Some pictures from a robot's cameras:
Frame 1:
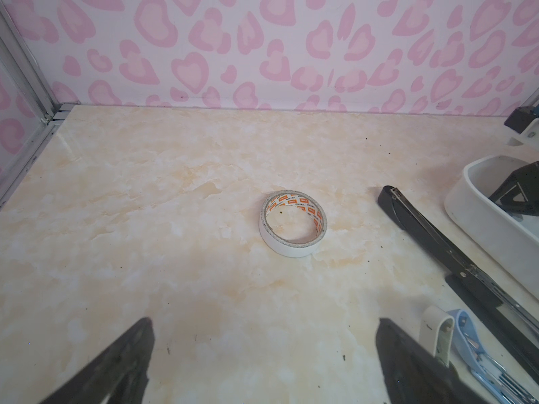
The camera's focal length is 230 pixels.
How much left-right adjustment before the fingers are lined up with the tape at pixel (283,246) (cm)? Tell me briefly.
2.9 cm to the right.
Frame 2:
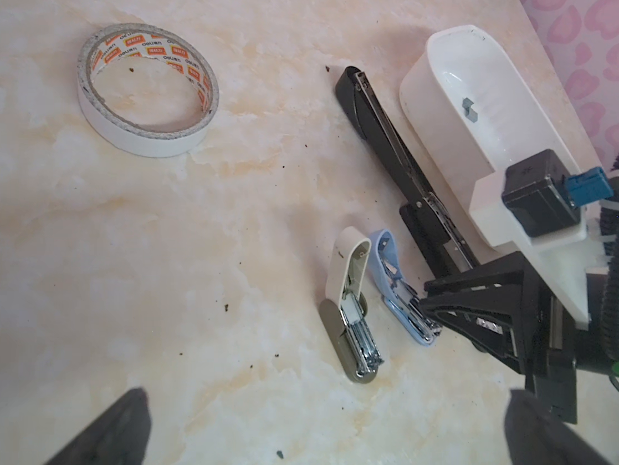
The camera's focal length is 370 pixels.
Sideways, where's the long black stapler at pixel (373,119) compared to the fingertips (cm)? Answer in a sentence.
I'd say 5.1 cm to the right.
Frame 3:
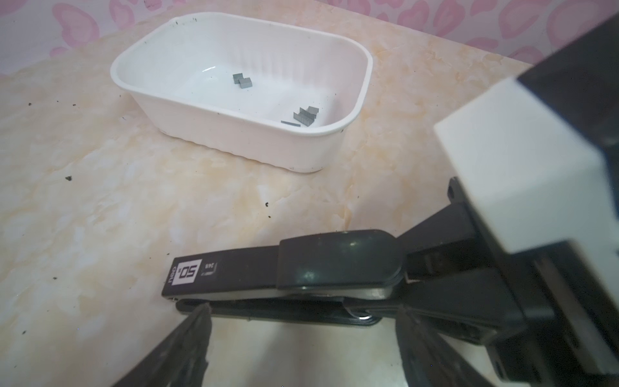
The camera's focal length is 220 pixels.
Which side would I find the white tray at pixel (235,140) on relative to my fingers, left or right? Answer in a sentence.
That's left.
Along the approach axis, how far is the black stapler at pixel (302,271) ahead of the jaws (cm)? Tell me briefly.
Looks like 1.8 cm.
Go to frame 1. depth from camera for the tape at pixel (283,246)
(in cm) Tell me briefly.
About 28.3 cm.
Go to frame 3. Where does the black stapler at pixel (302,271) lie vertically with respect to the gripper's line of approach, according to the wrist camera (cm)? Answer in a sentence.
That's 0.8 cm up, gripper frame.
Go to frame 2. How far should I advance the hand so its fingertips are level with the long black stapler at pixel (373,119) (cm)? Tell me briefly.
Approx. 29.0 cm.
